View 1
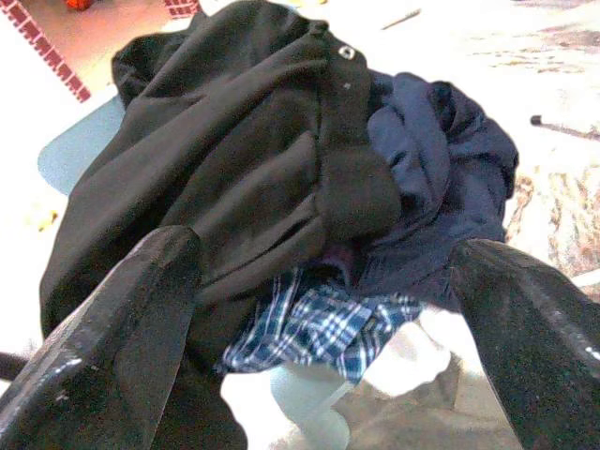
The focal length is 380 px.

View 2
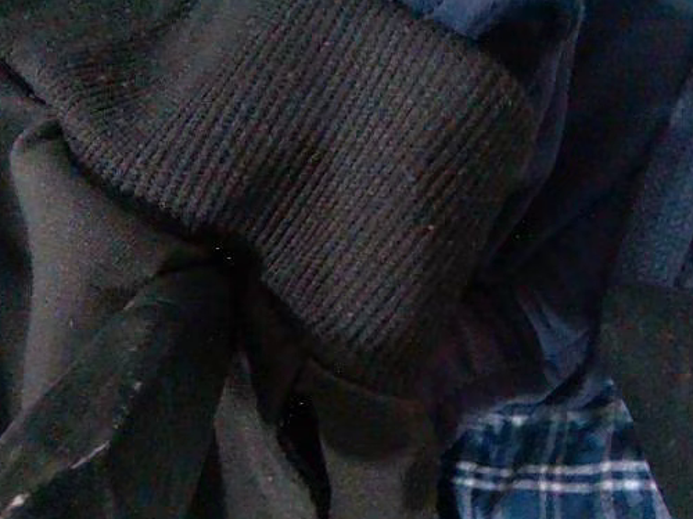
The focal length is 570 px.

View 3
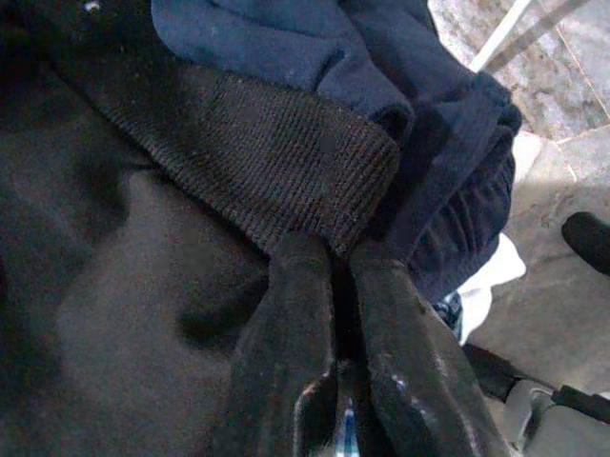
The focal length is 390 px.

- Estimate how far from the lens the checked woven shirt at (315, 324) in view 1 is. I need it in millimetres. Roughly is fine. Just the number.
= 249
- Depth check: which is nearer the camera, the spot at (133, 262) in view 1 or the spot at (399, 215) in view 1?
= spot at (133, 262) in view 1
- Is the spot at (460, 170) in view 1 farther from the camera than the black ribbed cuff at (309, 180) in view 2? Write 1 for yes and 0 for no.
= 1
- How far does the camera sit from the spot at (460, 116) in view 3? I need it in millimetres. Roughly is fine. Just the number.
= 121
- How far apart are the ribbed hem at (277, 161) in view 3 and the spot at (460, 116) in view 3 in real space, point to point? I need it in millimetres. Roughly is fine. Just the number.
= 61
